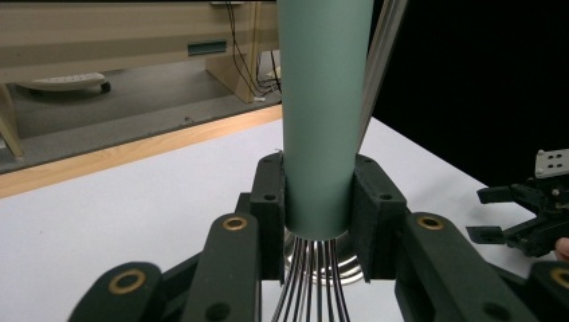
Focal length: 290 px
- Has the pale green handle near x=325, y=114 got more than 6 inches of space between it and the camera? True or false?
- false
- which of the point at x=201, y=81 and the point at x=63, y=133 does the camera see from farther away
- the point at x=201, y=81
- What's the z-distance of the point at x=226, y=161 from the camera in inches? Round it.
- approx. 18 inches
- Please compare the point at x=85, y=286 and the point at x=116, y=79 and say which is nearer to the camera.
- the point at x=85, y=286
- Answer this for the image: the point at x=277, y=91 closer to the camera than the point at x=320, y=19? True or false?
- false
